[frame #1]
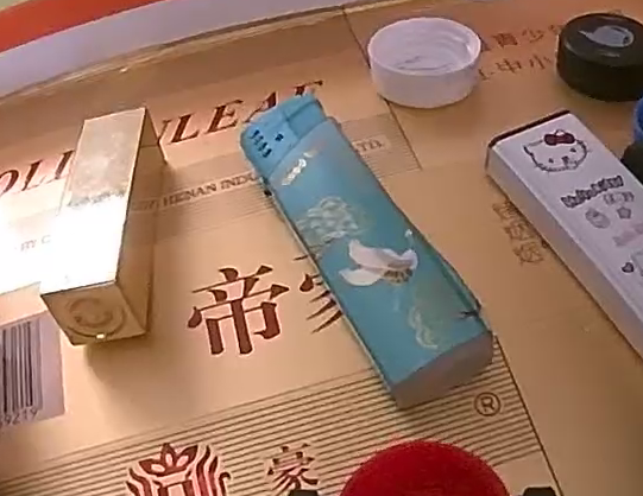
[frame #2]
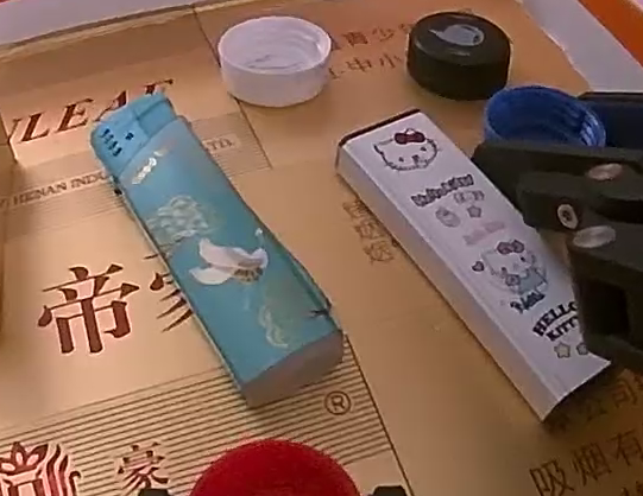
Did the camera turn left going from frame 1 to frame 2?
no

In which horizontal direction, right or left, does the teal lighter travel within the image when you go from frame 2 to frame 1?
right

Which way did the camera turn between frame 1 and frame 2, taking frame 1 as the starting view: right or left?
right

